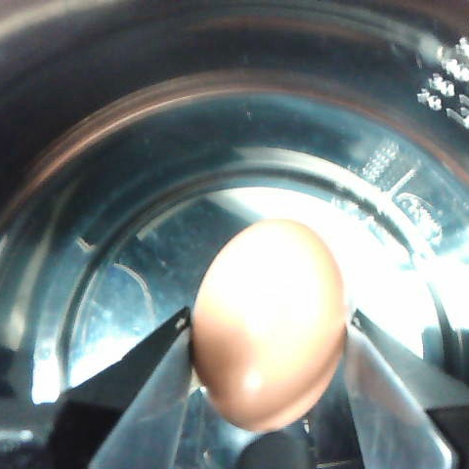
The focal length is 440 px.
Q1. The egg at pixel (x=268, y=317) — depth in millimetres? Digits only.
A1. 106

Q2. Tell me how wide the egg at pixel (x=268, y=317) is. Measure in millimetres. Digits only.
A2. 40

